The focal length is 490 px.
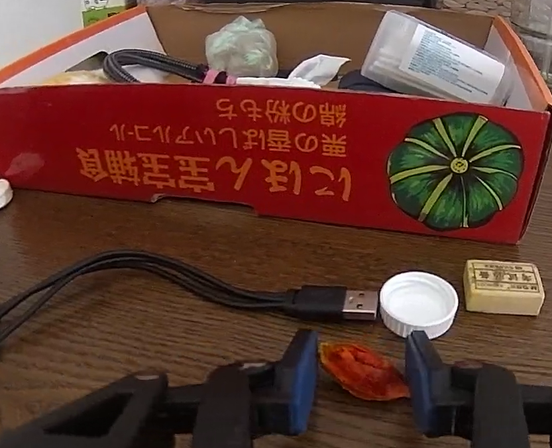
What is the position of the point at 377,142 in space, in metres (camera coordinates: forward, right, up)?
(0.207, 0.043, 0.035)

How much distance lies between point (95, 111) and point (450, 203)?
0.183m

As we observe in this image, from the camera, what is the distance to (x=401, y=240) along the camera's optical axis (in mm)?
229

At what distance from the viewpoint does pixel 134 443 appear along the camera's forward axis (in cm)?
7.1

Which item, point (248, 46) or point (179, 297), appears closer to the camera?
point (179, 297)

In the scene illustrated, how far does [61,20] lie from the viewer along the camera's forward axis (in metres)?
0.782

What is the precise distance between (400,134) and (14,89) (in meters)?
0.216

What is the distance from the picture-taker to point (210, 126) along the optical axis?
22.6 centimetres

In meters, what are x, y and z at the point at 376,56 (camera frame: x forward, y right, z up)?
(0.267, 0.055, 0.096)

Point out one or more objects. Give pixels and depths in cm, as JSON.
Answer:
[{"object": "orange wrapper", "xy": [364, 371], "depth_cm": 15.4}]

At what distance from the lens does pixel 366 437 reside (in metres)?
0.146

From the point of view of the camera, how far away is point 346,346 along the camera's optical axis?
16.2 centimetres

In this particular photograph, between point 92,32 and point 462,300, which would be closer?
point 462,300

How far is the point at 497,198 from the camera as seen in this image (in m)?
0.205

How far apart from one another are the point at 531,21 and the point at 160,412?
1.547 ft

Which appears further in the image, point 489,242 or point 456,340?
point 489,242

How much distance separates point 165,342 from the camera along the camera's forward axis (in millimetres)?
187
